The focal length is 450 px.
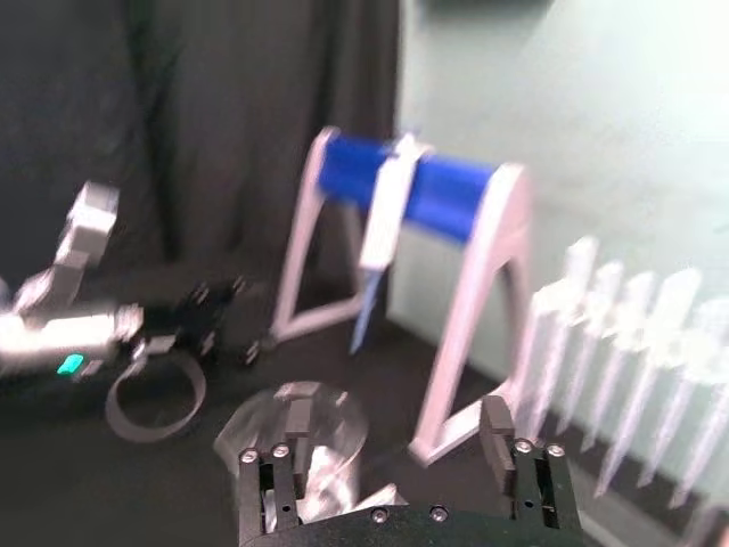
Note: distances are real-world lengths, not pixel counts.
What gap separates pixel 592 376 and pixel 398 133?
23.51 inches

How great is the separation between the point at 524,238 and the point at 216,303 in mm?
315

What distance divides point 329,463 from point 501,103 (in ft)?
2.223

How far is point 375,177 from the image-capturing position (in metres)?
0.492

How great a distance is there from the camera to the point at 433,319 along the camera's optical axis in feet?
3.439

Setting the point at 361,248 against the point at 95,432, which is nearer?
the point at 95,432

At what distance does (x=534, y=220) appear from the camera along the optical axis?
786 millimetres

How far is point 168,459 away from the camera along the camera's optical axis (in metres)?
0.422

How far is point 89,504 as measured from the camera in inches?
14.81

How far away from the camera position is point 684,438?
0.685m

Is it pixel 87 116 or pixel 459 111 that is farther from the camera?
pixel 459 111

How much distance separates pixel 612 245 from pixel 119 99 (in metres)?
0.802

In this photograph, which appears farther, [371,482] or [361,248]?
[361,248]

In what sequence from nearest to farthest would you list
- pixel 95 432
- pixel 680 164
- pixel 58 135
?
pixel 95 432
pixel 680 164
pixel 58 135

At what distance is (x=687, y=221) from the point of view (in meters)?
0.615

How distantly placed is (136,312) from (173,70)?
1.620ft

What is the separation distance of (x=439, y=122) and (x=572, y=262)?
2.037 feet

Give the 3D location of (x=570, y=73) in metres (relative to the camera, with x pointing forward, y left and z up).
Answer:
(0.689, -0.320, 0.311)

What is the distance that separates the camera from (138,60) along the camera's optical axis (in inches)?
27.55

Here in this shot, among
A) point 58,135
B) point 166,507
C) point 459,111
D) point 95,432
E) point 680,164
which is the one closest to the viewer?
point 166,507

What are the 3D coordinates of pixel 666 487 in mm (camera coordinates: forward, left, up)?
(419, -286, -201)

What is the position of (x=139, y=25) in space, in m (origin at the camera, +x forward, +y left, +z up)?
(0.685, 0.345, 0.384)

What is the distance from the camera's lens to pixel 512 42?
74.6 centimetres
